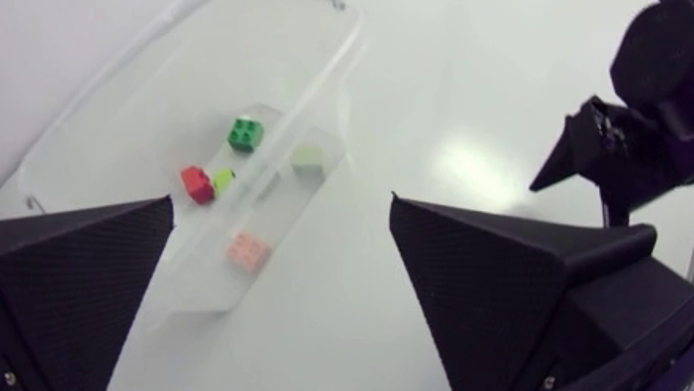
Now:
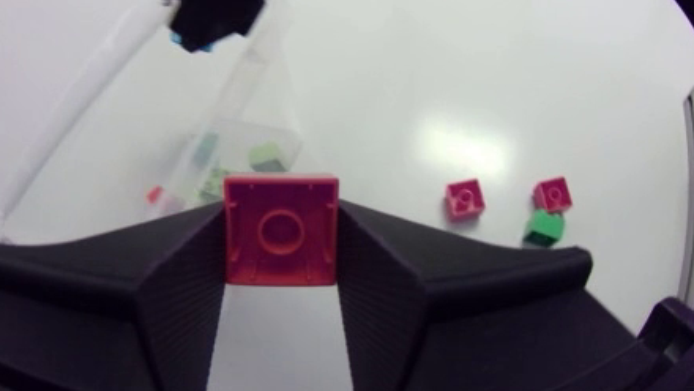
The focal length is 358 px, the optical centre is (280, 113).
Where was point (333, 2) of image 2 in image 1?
[398, 12]
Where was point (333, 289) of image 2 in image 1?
hidden
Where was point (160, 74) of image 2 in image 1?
[211, 49]
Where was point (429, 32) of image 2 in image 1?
[487, 65]
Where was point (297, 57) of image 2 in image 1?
[354, 62]
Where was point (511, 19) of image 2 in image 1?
[566, 71]
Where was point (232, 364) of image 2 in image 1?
[236, 354]
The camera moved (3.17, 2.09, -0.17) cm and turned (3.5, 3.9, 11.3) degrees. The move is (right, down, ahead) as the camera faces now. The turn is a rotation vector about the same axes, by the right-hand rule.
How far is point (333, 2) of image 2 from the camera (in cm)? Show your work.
Match in image 1: (398, 12)
Lens distortion: too large to triangulate
Depth by eye ≈ 53.4 cm
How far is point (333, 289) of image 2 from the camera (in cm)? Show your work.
Match in image 1: hidden, so can't triangulate
Depth by eye ≈ 29.3 cm
